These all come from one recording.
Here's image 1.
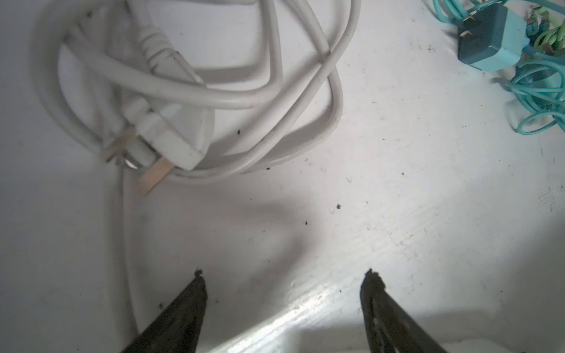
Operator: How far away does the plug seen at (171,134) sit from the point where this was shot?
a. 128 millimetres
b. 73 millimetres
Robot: b. 73 millimetres
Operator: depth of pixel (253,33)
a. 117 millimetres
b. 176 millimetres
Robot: a. 117 millimetres
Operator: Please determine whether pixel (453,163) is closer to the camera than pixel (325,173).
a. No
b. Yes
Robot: a. No
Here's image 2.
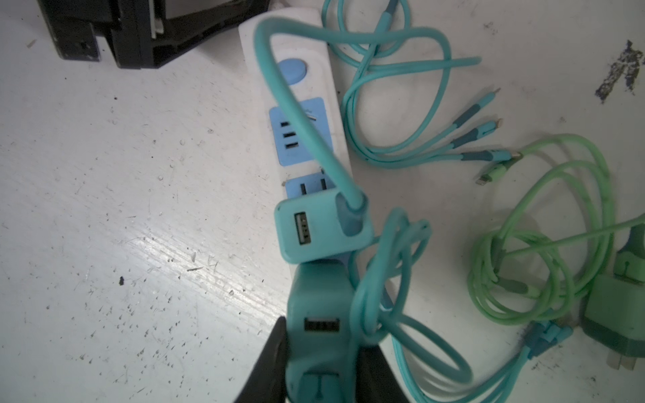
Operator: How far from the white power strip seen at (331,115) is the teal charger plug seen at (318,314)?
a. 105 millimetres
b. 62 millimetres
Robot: a. 105 millimetres
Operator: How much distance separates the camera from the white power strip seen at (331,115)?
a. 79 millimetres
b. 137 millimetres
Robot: b. 137 millimetres
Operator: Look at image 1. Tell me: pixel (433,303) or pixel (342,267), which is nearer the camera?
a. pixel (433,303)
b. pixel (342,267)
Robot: b. pixel (342,267)
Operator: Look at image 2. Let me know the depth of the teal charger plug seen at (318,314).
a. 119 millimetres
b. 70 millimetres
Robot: b. 70 millimetres
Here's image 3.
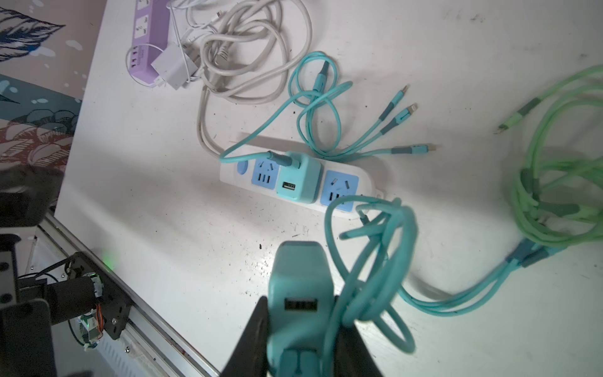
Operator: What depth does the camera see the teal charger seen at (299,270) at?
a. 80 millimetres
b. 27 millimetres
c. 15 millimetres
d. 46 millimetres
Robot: a. 80 millimetres
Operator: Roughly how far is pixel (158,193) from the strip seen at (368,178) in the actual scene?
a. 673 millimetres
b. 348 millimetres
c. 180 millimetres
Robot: b. 348 millimetres
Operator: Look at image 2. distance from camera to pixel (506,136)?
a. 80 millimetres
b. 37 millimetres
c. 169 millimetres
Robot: c. 169 millimetres
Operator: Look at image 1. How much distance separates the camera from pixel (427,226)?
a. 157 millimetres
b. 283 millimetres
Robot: a. 157 millimetres
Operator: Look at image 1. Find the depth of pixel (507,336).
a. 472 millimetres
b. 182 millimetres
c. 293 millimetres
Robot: b. 182 millimetres
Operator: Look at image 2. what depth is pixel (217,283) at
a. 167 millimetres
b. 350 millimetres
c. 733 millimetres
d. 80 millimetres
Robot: a. 167 millimetres
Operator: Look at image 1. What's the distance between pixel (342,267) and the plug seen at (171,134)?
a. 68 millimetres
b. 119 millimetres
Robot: b. 119 millimetres
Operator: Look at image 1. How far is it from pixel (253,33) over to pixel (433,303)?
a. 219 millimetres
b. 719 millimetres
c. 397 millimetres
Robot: a. 219 millimetres
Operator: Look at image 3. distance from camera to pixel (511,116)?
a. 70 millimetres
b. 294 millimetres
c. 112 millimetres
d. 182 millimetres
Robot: d. 182 millimetres
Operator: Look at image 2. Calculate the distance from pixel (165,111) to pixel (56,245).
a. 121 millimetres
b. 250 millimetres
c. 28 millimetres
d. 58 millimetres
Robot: a. 121 millimetres
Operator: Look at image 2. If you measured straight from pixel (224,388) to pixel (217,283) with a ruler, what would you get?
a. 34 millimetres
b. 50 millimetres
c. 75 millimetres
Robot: c. 75 millimetres
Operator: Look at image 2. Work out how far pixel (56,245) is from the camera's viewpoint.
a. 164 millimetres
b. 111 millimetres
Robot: a. 164 millimetres
